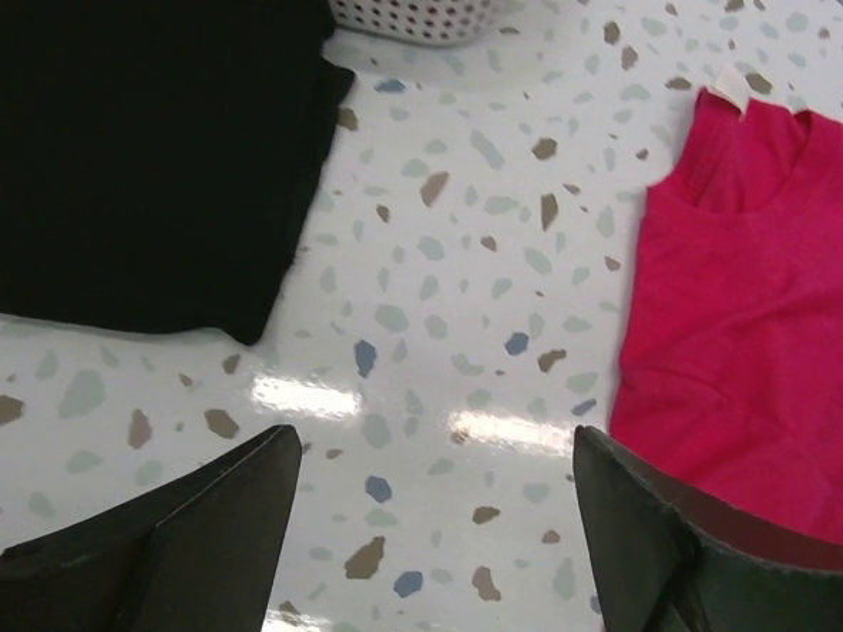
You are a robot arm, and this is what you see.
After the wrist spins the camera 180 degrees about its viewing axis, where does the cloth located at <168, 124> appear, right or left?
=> right
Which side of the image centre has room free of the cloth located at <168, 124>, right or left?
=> right
